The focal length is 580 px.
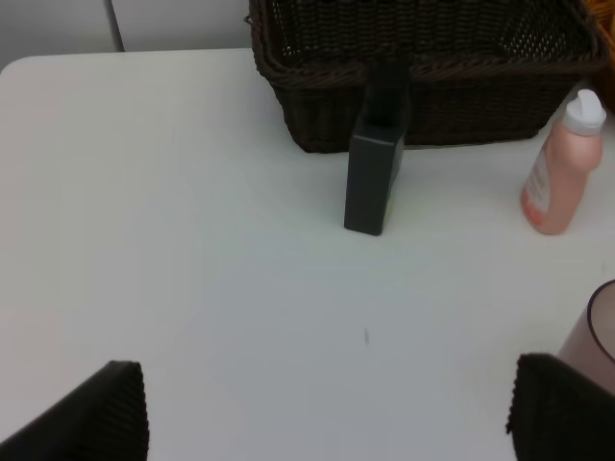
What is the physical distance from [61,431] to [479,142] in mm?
526

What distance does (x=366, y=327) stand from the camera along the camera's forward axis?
0.429 metres

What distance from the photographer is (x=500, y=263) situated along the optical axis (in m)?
0.470

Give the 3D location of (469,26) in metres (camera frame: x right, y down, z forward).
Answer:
(0.173, -0.214, 0.626)

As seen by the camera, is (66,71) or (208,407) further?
(66,71)

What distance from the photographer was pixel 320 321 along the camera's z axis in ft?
1.416

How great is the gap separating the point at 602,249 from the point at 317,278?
0.768 ft

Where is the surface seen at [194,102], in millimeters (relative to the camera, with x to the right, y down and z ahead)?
(-114, -128, 597)

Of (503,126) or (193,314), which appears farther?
(503,126)

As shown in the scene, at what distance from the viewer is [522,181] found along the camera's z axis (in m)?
0.530

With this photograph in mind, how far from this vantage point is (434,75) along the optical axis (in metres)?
0.470

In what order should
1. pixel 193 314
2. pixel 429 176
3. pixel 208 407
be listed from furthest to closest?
1. pixel 429 176
2. pixel 193 314
3. pixel 208 407

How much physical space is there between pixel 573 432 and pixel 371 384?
1.034 ft

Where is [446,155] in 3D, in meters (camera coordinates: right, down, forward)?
(0.132, -0.068, 0.551)

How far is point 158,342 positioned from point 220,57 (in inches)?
13.94

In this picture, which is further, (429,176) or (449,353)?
(429,176)

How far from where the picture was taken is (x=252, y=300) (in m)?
0.443

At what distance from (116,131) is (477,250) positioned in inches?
13.86

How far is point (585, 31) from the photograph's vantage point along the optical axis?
515 millimetres

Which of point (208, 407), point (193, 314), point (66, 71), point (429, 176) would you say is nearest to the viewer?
point (208, 407)

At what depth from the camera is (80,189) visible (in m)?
0.516

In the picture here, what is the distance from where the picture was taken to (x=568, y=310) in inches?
17.39

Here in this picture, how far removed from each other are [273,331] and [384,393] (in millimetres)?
90
